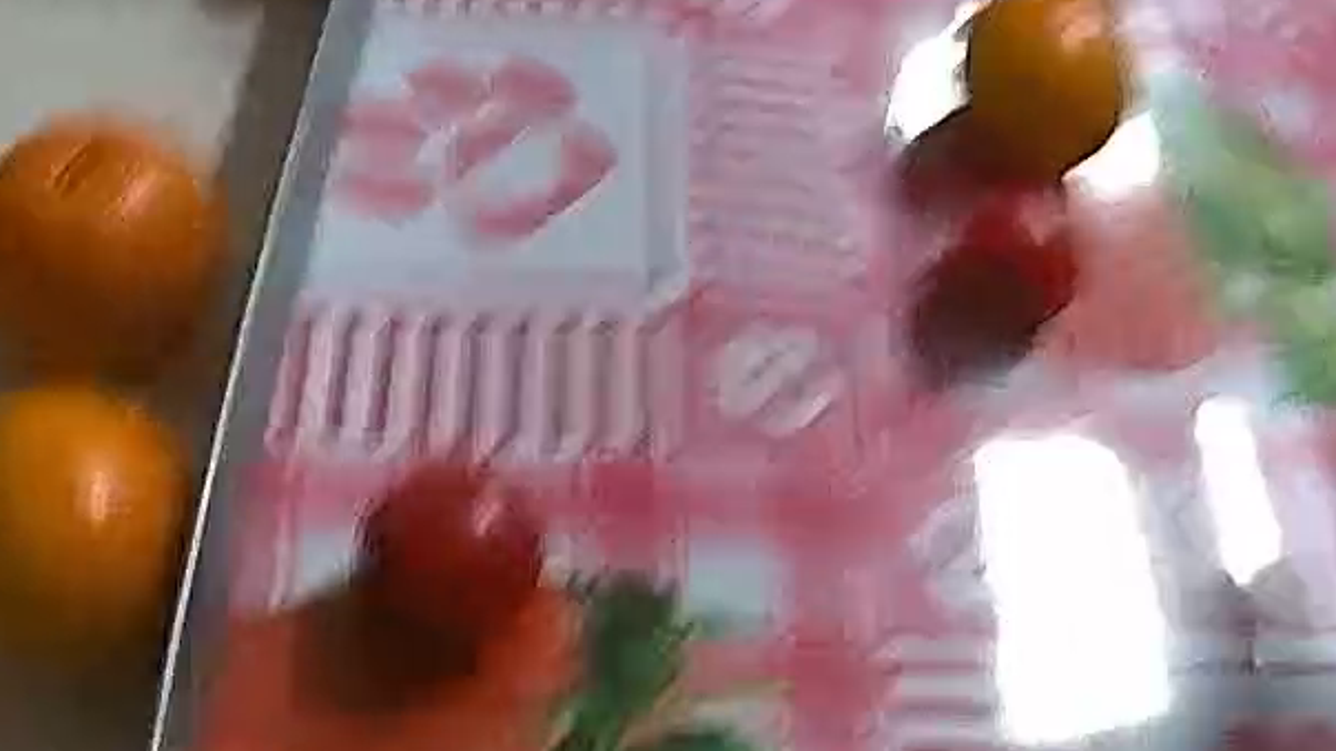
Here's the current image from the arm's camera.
Query: How much jaw opening does the red tomato at pixel (448, 550) require?
A: 0.4in
B: 0.9in
C: 0.2in
D: 0.1in
Result: B
Query: What's the range from the camera to the small orange at pixel (1040, 49)?
A: 8.4in
B: 14.7in
Result: A
Query: How far do you reckon the red tomato at pixel (448, 550) is from the small orange at pixel (1040, 49)?
A: 5.2in
B: 2.6in
Result: A
